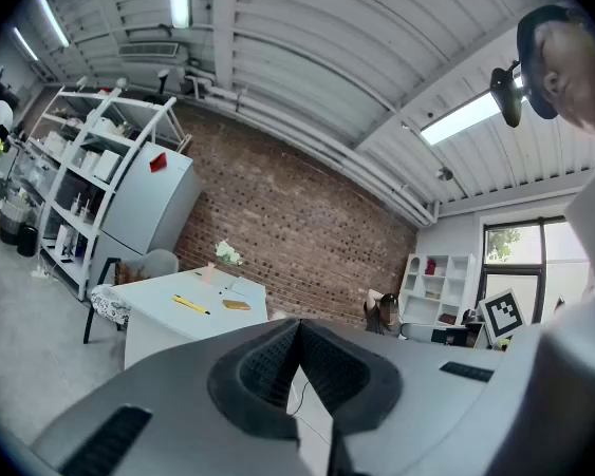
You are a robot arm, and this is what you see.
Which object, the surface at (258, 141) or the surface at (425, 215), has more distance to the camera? The surface at (425, 215).
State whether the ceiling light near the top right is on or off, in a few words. It is on.
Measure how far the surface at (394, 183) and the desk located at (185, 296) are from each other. ~8.3 feet.
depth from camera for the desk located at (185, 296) ~2.1 feet.
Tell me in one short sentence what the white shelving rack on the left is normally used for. It is used for storing and organising items.
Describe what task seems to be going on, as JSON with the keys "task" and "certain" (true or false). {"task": "unclear; the gripper is in a workshop-like room with people nearby and does not appear to be holding anything", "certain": false}
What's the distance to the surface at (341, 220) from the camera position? ~7.1 feet.
